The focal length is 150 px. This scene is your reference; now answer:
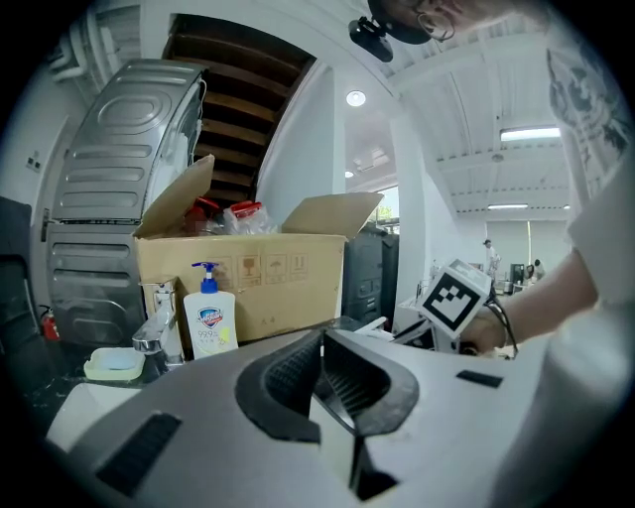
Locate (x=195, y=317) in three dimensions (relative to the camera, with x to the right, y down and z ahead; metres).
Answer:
(-0.205, 0.106, 0.198)

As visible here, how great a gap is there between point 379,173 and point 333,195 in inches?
189.35

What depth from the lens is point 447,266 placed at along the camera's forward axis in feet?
0.473

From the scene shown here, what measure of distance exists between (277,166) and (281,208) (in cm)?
61.1

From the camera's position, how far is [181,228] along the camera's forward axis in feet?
1.641

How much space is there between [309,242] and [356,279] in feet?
2.399

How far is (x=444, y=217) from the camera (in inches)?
175.53

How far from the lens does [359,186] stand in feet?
16.517

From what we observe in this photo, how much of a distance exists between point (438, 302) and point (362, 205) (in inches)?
18.60

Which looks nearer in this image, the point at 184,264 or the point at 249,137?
the point at 184,264

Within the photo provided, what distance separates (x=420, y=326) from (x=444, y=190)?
409.8cm

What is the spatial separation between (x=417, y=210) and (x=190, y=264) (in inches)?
57.59

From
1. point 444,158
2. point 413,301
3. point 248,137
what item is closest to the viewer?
point 413,301

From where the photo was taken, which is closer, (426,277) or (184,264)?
(184,264)

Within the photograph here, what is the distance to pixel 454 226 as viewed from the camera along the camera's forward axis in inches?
163.61

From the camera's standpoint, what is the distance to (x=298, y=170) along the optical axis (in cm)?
107.9

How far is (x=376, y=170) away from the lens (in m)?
4.461

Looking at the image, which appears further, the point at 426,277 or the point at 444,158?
the point at 444,158

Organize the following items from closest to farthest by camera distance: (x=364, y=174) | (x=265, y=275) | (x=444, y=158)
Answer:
1. (x=265, y=275)
2. (x=444, y=158)
3. (x=364, y=174)

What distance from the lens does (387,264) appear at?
1339mm

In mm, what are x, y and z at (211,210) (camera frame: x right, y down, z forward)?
(-469, -191, 566)

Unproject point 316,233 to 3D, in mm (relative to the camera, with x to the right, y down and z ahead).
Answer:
(-8, -83, 603)

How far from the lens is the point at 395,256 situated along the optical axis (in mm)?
1433
